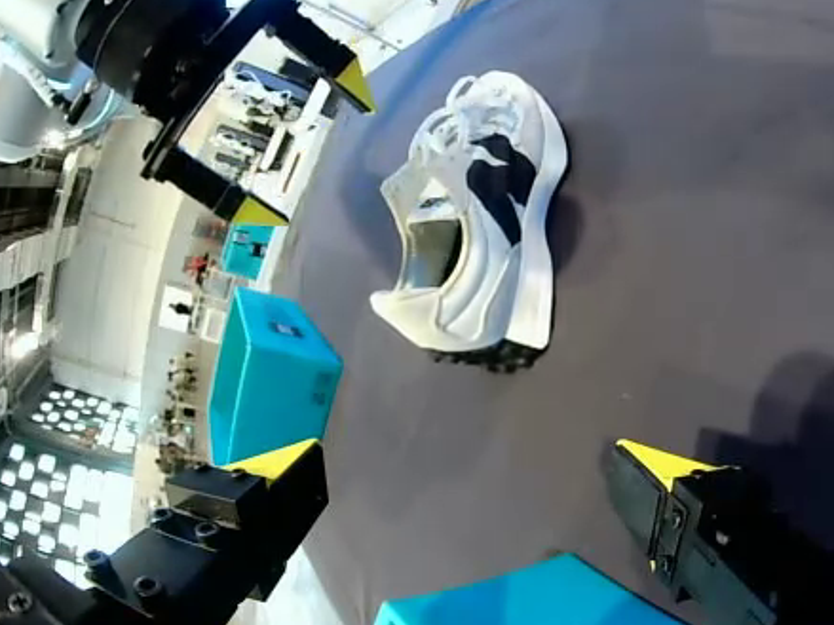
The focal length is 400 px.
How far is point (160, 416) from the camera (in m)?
6.199
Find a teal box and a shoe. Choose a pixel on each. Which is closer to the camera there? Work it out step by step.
Teal box: at (276, 377), depth ≈ 48.9 cm
Shoe: at (470, 297), depth ≈ 26.8 cm
Depths: 26.8 < 48.9
Closer: shoe
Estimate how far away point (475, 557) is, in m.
0.280
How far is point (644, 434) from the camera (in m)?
0.217
